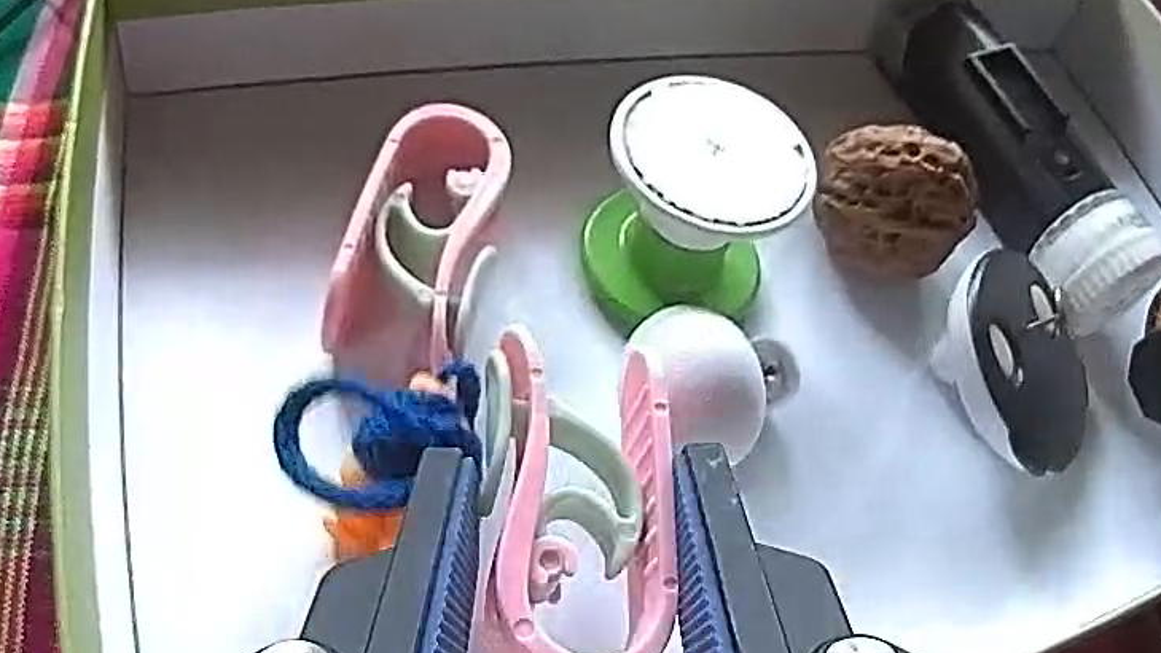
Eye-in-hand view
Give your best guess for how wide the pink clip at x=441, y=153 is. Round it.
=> 2 cm
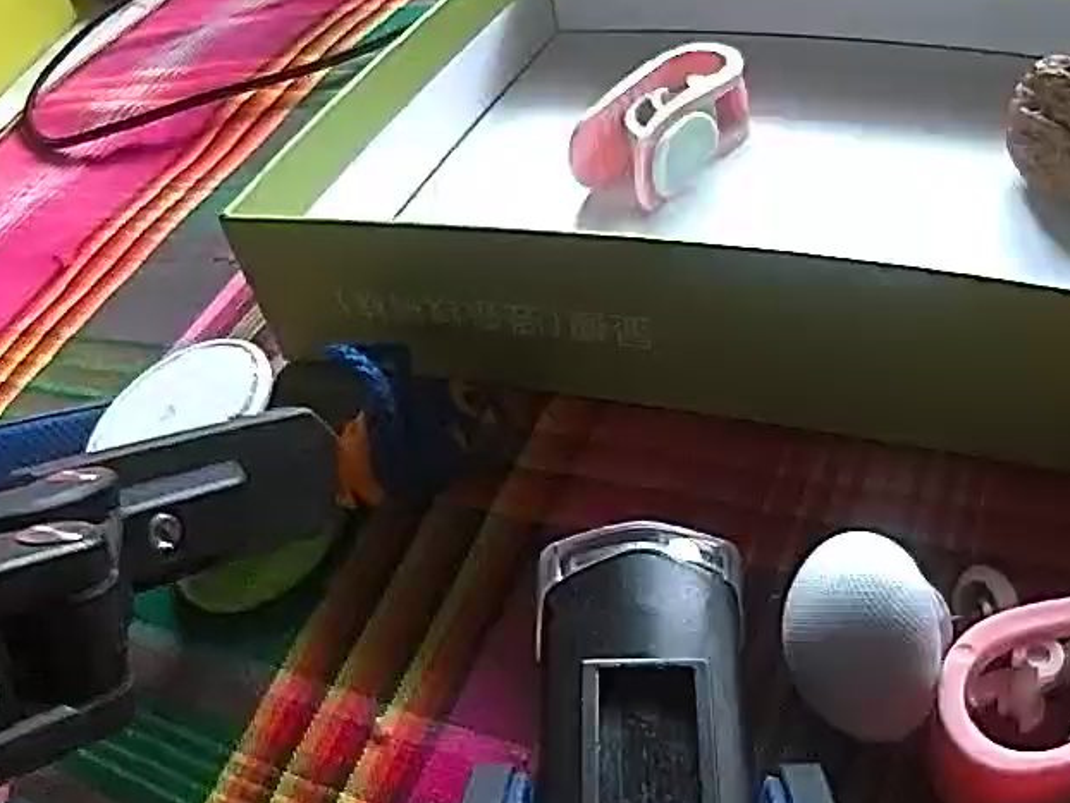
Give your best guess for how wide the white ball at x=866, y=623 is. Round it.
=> 2 cm
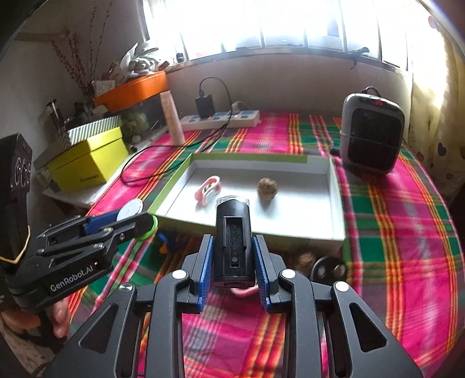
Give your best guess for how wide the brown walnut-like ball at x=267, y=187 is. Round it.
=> 3 cm
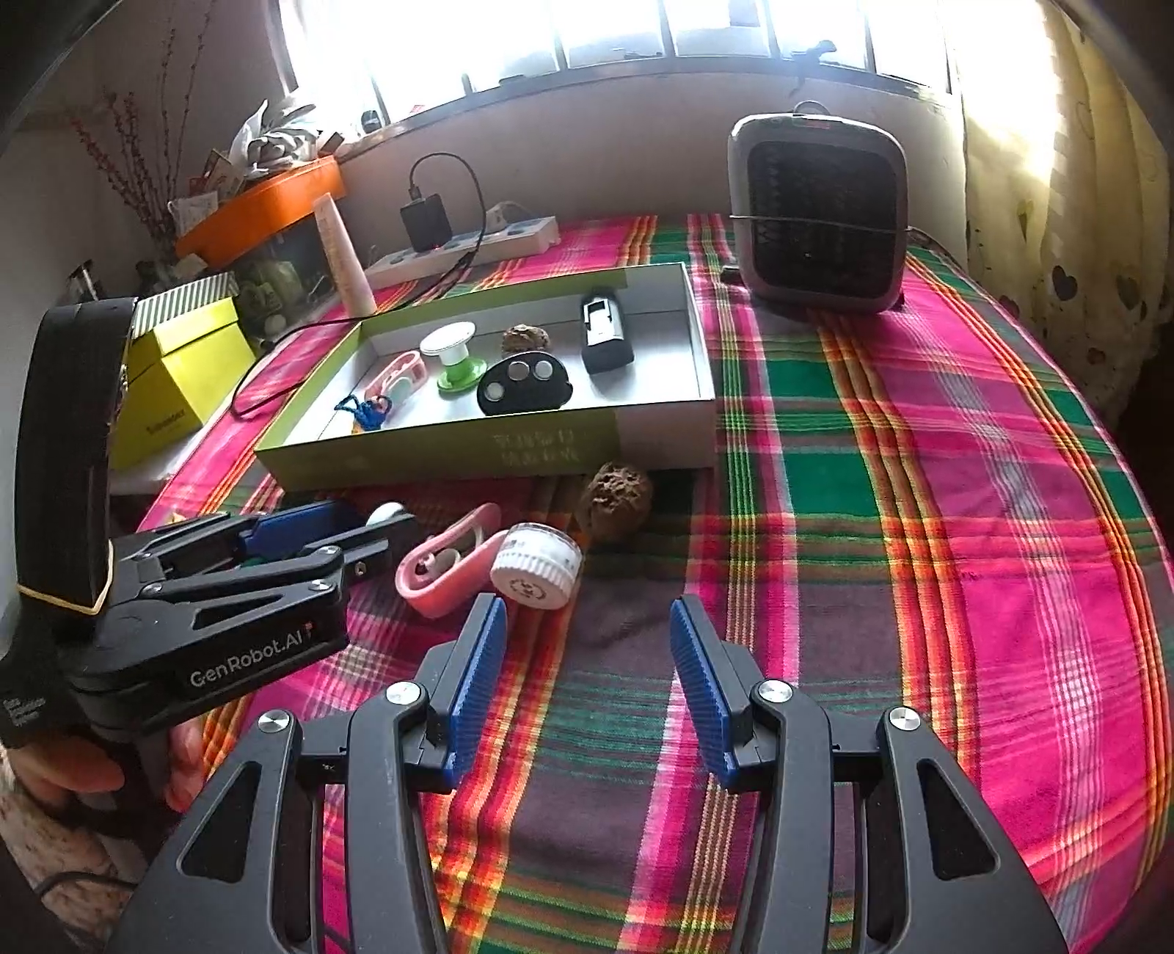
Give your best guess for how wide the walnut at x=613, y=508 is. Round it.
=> 2 cm
